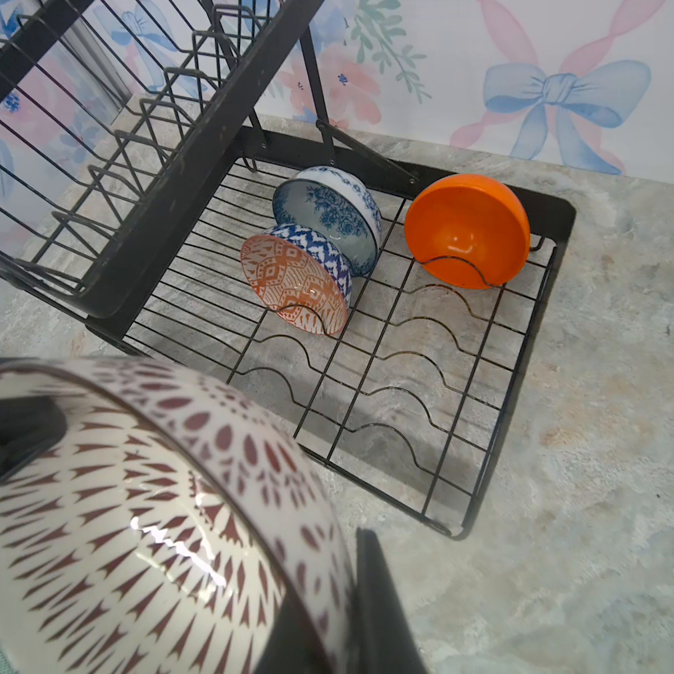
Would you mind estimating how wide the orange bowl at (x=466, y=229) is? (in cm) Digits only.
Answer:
11.1
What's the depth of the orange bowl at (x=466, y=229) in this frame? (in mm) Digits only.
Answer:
355
